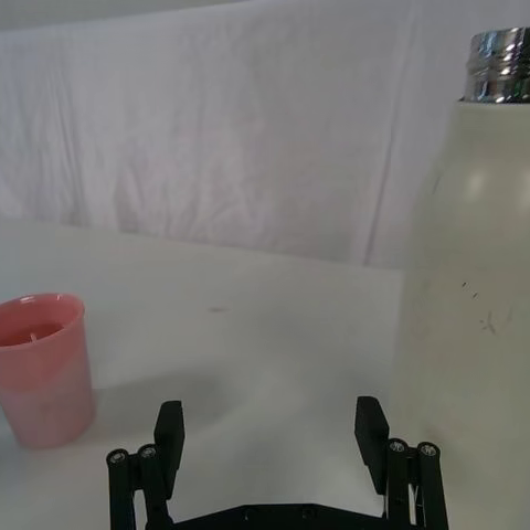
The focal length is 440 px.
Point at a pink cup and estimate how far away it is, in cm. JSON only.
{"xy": [36, 403], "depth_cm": 26.1}
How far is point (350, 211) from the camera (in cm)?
57.4
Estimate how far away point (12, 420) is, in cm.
27.1
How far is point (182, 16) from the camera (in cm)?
58.2
